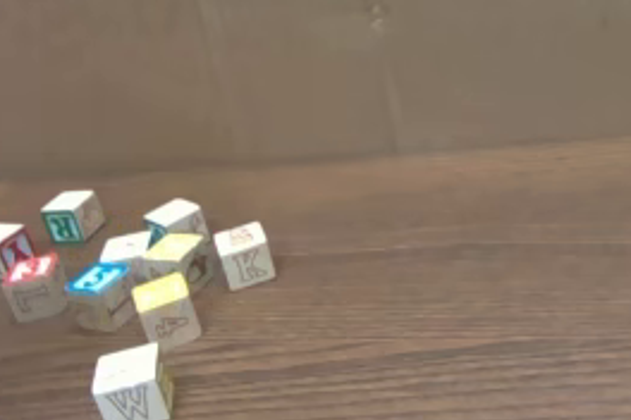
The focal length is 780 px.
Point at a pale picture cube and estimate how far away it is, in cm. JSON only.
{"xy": [240, 242], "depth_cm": 49.4}
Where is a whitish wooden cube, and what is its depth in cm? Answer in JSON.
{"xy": [132, 385], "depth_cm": 37.9}
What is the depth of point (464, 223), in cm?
53.2
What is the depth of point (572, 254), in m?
0.476
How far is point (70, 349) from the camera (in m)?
0.466
